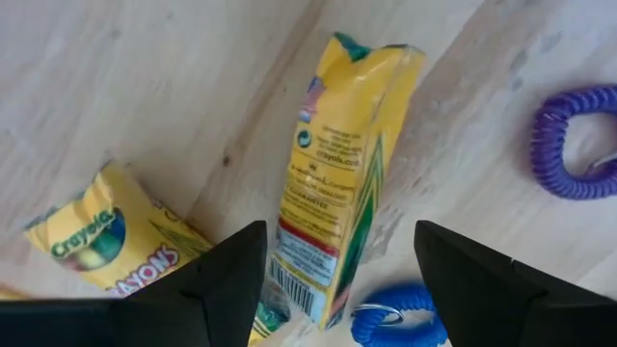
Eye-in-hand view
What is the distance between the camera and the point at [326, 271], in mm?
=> 102 mm
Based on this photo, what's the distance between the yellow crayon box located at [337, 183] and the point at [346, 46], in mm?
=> 41 mm
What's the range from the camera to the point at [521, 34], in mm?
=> 105 mm
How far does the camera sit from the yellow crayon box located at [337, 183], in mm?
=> 93 mm
